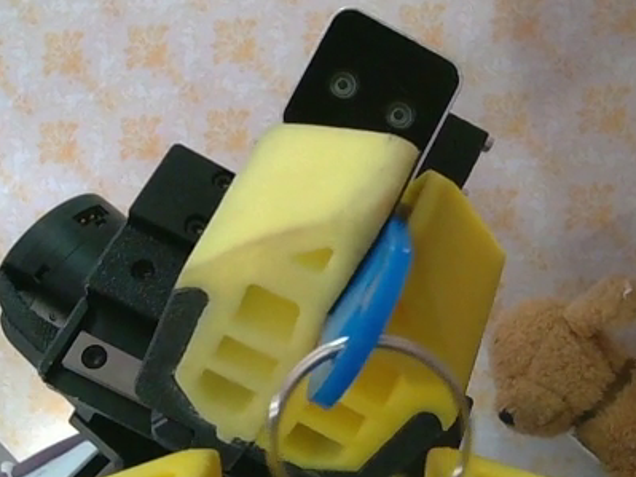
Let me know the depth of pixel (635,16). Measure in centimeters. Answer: roughly 59.6cm
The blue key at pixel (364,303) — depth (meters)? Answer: roughly 0.072m
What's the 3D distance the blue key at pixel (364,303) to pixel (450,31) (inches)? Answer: roughly 23.6in
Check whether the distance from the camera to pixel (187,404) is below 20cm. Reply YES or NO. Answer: YES
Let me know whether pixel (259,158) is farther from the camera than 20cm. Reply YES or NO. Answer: NO
